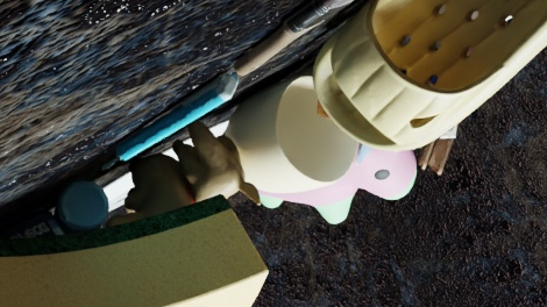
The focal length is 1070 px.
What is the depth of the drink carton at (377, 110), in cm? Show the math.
Edges: (318, 100), (454, 108)
True span ≈ 11.1 cm
Span in the image = √((454 − 318)² + (108 − 100)²) = 136 px
Depth = focal length × true span / span in the image = 1070 × 11.1 / 136 = 87.3 cm
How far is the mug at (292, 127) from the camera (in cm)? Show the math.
Edges: (244, 179), (342, 130)
True span ≈ 9.9 cm
Span in the image = √((342 − 244)² + (179 − 130)²) = 110 px
Depth = focal length × true span / span in the image = 1070 × 9.9 / 110 = 96.3 cm
